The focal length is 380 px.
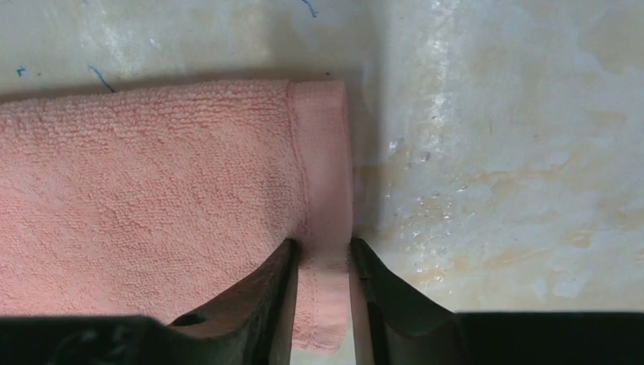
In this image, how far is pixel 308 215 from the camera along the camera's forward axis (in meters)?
0.140

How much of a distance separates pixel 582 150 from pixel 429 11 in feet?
0.228

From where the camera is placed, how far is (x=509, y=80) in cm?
11.0

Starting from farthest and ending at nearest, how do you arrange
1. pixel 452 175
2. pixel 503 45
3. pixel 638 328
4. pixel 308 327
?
1. pixel 308 327
2. pixel 452 175
3. pixel 503 45
4. pixel 638 328

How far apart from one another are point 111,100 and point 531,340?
128 mm

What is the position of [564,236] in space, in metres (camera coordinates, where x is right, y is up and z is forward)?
(0.093, -0.021, 0.141)

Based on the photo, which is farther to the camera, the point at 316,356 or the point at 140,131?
the point at 316,356

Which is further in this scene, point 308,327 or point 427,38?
point 308,327

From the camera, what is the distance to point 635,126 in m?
0.115

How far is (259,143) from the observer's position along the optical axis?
124mm

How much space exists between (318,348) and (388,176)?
100mm

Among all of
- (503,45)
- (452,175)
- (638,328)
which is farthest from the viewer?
(452,175)

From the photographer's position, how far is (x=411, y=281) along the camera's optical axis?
0.158 metres

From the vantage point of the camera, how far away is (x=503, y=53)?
0.348 feet

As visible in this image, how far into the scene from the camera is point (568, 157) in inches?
4.81

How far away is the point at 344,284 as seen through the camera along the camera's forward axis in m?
0.158

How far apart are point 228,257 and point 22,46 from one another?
95 mm

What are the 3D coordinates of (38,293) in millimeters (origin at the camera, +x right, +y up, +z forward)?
(-129, -51, 173)

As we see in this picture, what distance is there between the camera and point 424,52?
0.353 ft

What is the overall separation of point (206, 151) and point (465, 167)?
0.287 ft

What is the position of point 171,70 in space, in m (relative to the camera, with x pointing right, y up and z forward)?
(-0.045, 0.033, 0.115)

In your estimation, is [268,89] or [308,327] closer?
[268,89]

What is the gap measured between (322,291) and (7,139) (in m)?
0.125
